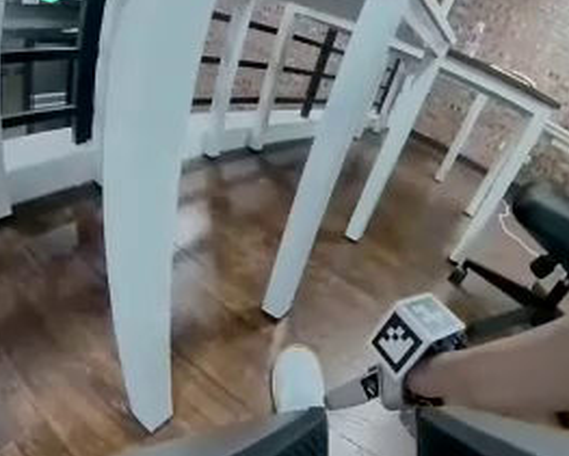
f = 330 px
Prompt: Give me the range from the camera to pixel (x=109, y=431). Use meters. Round it. Just the number.
Response: 0.48

Prompt: Give me the range from the camera to pixel (x=479, y=368). Use meters. Round it. Just the number.
Response: 0.25

Prompt: Give me the range from the camera to pixel (x=455, y=115). Use meters. Round it. Just the number.
Response: 2.98

